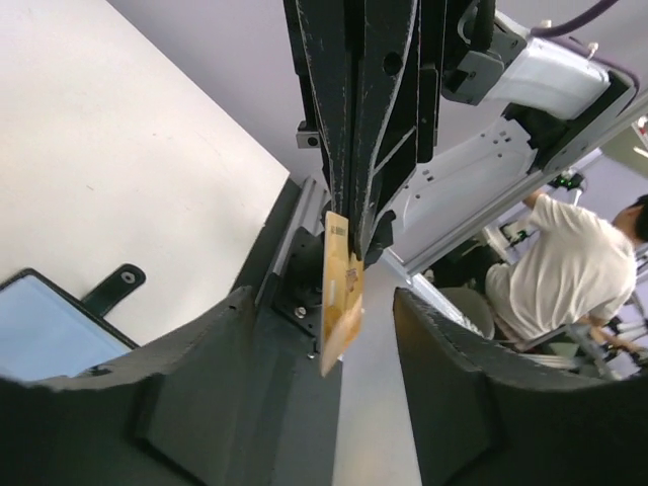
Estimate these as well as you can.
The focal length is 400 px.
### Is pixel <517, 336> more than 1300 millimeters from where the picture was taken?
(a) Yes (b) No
(a) Yes

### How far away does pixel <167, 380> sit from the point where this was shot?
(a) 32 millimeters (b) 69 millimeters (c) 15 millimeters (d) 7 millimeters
(b) 69 millimeters

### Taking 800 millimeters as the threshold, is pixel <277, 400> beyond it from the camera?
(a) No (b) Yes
(a) No

